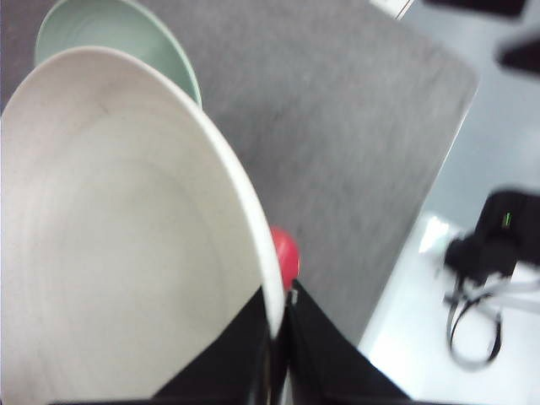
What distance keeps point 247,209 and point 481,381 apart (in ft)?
1.573

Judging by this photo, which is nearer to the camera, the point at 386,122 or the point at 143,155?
the point at 143,155

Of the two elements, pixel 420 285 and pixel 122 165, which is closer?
pixel 122 165

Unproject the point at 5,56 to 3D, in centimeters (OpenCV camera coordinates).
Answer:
(-36.4, -19.3, 50.5)

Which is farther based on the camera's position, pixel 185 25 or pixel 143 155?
pixel 185 25

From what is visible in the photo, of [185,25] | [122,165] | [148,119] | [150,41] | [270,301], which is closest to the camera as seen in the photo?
[270,301]

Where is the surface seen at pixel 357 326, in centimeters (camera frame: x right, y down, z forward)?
(9.0, 14.6, 45.1)

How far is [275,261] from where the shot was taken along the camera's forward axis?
98mm

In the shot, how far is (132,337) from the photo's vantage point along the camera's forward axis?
175 millimetres

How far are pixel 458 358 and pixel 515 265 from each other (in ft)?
0.437

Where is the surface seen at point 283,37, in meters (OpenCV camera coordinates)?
(0.005, -0.274, 0.642)

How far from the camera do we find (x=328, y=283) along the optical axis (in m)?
0.467

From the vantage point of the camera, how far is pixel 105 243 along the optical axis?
0.600 ft

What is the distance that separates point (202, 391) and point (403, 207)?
508 millimetres

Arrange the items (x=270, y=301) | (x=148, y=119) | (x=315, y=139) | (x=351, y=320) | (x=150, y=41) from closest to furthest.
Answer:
(x=270, y=301) < (x=148, y=119) < (x=150, y=41) < (x=351, y=320) < (x=315, y=139)

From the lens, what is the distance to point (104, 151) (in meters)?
0.176

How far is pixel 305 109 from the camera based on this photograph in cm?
58.3

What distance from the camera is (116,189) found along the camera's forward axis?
0.176m

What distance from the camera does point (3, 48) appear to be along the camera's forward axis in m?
0.510

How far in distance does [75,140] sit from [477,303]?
494 mm

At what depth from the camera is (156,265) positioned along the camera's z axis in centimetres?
16.5

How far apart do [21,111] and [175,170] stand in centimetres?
8.8

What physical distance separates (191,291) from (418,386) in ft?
1.246
